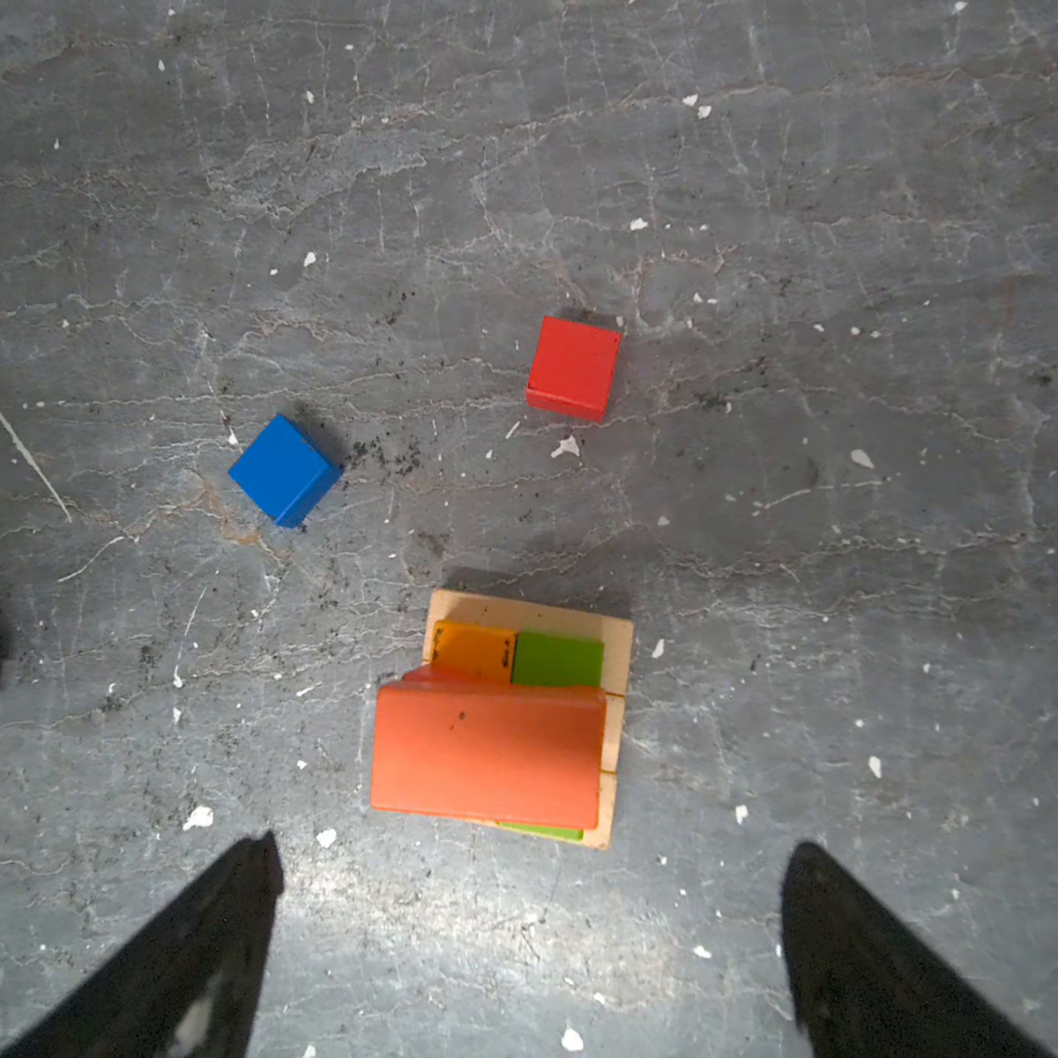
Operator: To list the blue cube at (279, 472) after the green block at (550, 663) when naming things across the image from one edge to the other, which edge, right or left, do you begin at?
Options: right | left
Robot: right
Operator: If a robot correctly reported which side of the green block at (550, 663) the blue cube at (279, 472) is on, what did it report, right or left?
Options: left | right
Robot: left
